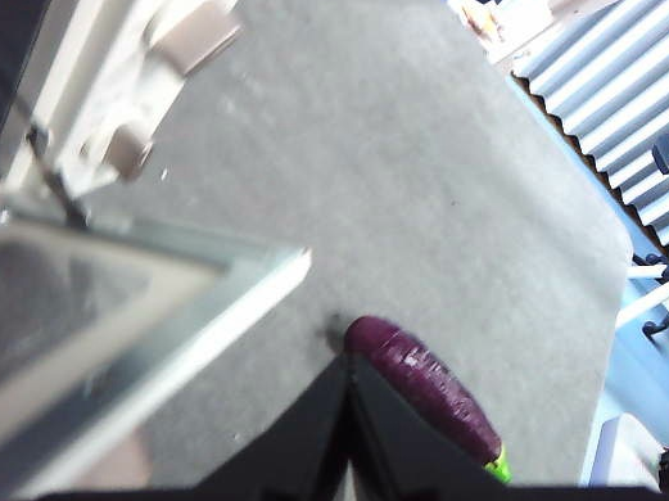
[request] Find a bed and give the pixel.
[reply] not in frame
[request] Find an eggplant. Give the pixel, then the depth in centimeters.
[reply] (420, 384), 40 centimeters
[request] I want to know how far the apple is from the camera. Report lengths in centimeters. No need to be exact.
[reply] no apple visible
